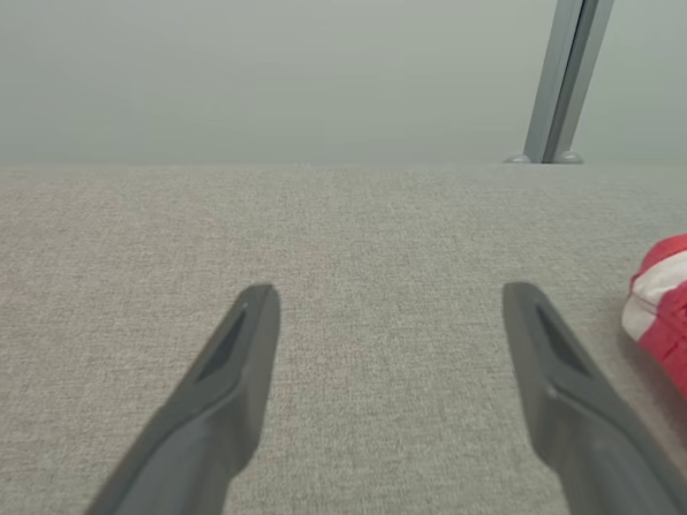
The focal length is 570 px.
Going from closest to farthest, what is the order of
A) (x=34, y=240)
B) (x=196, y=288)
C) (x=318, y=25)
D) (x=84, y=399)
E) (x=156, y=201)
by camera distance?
(x=84, y=399), (x=196, y=288), (x=34, y=240), (x=156, y=201), (x=318, y=25)

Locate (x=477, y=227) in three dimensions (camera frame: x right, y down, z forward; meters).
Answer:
(0.072, -0.016, 0.298)

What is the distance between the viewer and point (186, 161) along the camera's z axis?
2.189 feet

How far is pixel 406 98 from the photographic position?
2.096 ft

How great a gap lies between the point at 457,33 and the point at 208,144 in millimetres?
302

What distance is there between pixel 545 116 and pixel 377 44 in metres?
0.226

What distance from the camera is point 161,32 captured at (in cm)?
58.8

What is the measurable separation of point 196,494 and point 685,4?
73.8cm

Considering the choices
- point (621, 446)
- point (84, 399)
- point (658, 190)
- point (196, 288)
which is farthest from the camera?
point (658, 190)

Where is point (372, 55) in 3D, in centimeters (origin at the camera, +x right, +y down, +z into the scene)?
(3.3, -21.7, 61.0)

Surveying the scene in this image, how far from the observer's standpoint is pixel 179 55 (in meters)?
0.602

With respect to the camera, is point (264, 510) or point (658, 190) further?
point (658, 190)

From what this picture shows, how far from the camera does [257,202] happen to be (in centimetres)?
32.5

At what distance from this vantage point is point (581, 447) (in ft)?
0.239

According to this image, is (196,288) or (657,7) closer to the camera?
(196,288)

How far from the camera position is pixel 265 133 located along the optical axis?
2.142ft

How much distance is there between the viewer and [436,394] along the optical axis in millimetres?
199

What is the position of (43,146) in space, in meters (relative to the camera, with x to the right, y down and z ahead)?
(-0.325, -0.120, 0.647)

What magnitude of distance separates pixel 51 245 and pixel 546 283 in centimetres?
23.1

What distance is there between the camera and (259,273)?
0.258m

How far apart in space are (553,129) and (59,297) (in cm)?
60.7

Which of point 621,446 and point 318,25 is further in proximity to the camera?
point 318,25

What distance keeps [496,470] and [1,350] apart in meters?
0.181
